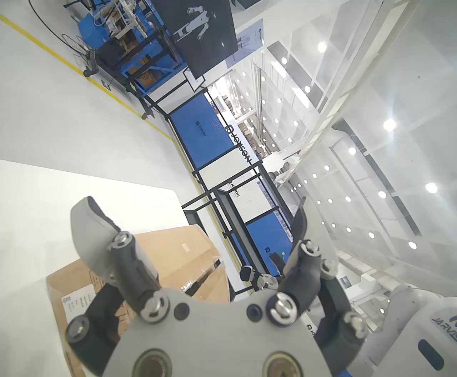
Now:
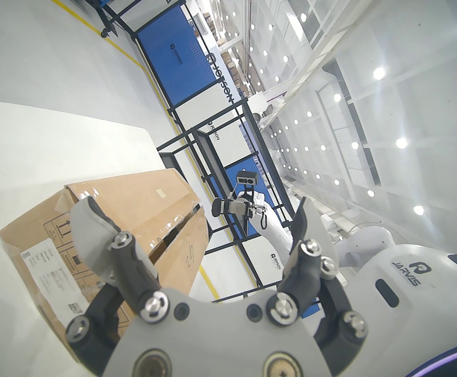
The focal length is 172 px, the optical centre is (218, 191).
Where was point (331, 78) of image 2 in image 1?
[343, 134]
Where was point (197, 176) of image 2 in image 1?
[218, 232]
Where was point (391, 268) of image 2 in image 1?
[431, 325]
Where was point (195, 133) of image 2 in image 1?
[216, 192]
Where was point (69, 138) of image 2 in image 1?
[113, 200]
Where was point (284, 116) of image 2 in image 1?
[302, 171]
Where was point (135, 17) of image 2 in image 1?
[168, 103]
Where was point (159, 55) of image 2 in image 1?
[187, 130]
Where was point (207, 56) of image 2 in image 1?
[226, 127]
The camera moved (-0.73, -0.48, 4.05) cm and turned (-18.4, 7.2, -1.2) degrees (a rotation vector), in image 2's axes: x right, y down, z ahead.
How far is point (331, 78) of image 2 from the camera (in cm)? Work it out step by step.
Same point in image 1: (343, 134)
Lens distortion: too large to triangulate
Depth ≈ 485.0 cm
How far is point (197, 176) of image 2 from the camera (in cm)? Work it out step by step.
Same point in image 1: (218, 232)
Lens distortion: small
Corrected for the turn = (218, 232) rotated by (18.4, -7.2, 1.2) degrees = (196, 176)
Shift in x = 196 - 197 = -1 px, too small to triangulate
Depth ≈ 323.2 cm
